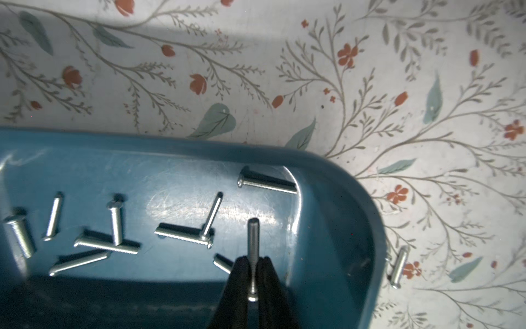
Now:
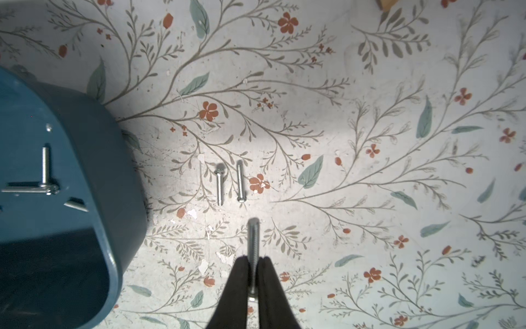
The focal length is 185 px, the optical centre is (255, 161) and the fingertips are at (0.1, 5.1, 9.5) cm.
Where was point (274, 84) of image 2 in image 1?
[472, 183]
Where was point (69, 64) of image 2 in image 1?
[278, 116]
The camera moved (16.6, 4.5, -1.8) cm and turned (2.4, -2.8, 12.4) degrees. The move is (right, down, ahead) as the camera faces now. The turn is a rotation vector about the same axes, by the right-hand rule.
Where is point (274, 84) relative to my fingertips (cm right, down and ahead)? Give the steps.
Same point in image 1: (472, 183)
Lens distortion: small
Corrected for the turn = (472, 183) rotated by (-2.4, 2.8, -12.4) degrees = (495, 141)
Disparity in x = 495 - 274 = 221 px
Pixels from centre = 495 - 255 = 240 px
Depth = (focal length · move right - pixels from centre · move ahead) / disparity = (185 · 16.6 - 240 · (-1.8)) / 221 = (3071 - (-432)) / 221 = 3503 / 221 = 15.9 cm
Right of the camera ≈ 1.7 cm
Down from the camera ≈ -6.1 cm
Offset = (right, down, depth) - fingertips = (1.7, -6.1, 15.9) - (0.1, 5.1, 9.5) = (1.6, -11.2, 6.4) cm
Between the fingers? no
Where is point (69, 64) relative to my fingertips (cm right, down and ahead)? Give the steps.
Same point in image 1: (278, 116)
Lens distortion: small
Corrected for the turn = (278, 116) rotated by (-2.4, 2.8, -12.4) degrees = (278, 119)
Disparity in x = 278 - 69 = 209 px
Pixels from centre = 278 - 255 = 23 px
Depth = (focal length · move right - pixels from centre · move ahead) / disparity = (185 · 16.6 - 23 · (-1.8)) / 209 = (3071 - (-41.4)) / 209 = 3112.4 / 209 = 14.9 cm
Right of the camera ≈ -15.1 cm
Down from the camera ≈ -7.3 cm
Offset = (right, down, depth) - fingertips = (-15.1, -7.3, 14.9) - (0.1, 5.1, 9.5) = (-15.2, -12.4, 5.4) cm
Between the fingers? no
